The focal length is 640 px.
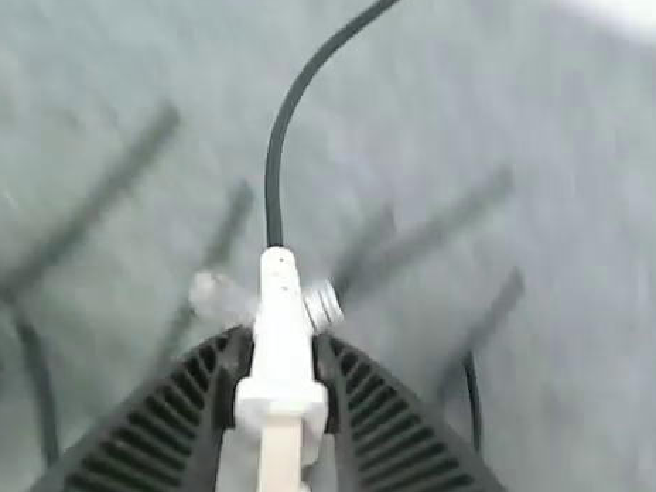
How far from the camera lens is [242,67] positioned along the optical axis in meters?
0.357

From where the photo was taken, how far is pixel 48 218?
0.287m

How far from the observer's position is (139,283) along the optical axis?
0.284 metres

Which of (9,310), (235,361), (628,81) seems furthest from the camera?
(628,81)

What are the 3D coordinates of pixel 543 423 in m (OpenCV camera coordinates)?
(0.103, 0.085, 0.306)

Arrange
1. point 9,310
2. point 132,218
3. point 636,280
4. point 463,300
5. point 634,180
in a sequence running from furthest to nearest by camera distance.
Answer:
1. point 634,180
2. point 636,280
3. point 463,300
4. point 132,218
5. point 9,310

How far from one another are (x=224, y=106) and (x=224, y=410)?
0.843 ft

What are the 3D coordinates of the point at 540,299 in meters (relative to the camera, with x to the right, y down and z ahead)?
(0.113, 0.028, 0.340)

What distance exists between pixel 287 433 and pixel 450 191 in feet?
0.893

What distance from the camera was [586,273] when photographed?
356mm

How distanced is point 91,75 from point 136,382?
163 millimetres

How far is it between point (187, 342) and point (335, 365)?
0.573 feet

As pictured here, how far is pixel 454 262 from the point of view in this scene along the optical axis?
13.24 inches

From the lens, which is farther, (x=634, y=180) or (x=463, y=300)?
(x=634, y=180)

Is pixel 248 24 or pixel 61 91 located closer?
pixel 61 91

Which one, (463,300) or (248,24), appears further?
(248,24)

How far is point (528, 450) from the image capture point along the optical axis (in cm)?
29.8

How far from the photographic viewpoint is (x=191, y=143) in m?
0.326

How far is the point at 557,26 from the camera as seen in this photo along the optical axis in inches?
17.29

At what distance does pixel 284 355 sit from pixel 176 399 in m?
0.021

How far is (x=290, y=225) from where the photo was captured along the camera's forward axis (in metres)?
0.320

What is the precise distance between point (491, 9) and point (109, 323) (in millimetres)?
328

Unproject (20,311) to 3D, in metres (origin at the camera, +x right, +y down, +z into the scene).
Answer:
(-0.127, 0.027, 0.265)
